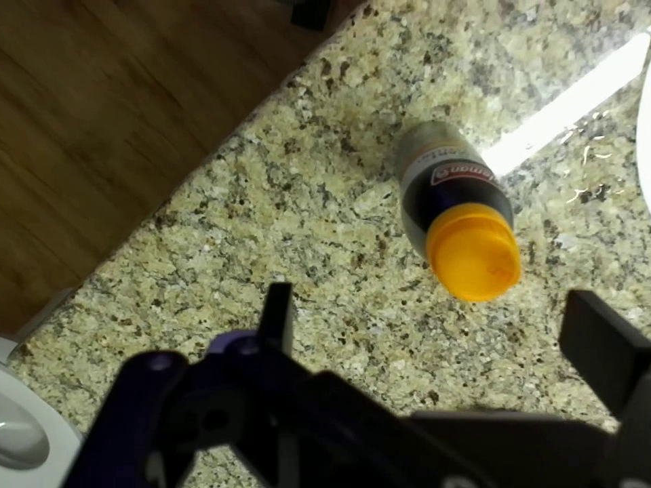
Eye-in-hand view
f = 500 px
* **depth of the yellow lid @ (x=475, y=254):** 0.203 m
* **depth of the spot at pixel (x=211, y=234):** 0.408 m
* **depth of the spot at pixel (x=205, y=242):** 0.411 m
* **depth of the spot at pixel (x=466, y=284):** 0.210 m
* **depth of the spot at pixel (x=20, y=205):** 1.394 m
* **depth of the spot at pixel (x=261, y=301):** 0.424 m
